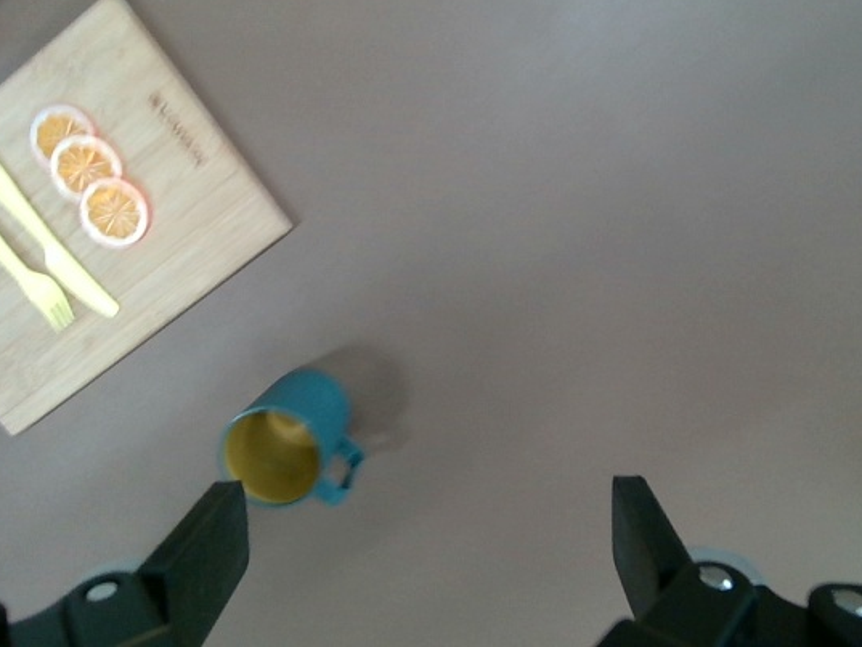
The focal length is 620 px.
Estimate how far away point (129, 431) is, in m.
0.569
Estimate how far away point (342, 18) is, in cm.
50.1
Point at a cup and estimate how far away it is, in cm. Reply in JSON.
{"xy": [280, 447], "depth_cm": 54.1}
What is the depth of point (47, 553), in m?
0.594
